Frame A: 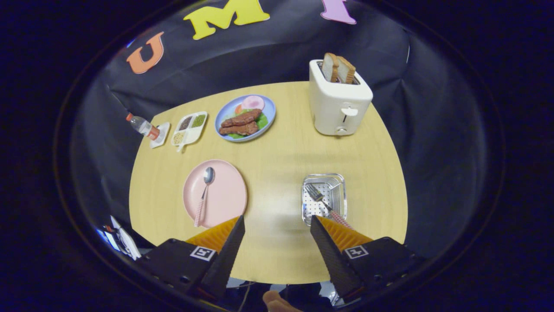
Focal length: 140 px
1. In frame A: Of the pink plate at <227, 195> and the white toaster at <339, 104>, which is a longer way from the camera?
pink plate
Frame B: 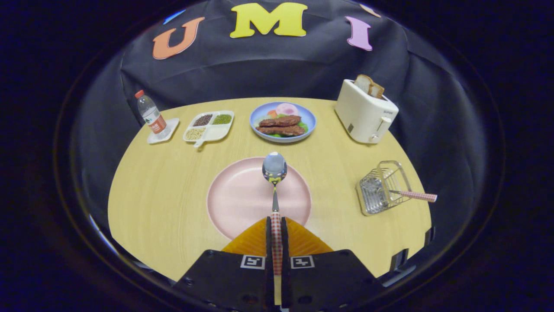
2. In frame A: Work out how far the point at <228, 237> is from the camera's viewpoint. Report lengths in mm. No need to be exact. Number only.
91
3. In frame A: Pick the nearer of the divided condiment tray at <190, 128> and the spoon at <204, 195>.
spoon
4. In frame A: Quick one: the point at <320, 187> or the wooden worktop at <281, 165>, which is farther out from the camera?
wooden worktop at <281, 165>
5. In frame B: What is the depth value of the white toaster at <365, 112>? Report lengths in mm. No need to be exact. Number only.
315
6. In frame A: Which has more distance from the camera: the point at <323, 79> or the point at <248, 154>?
point at <248, 154>
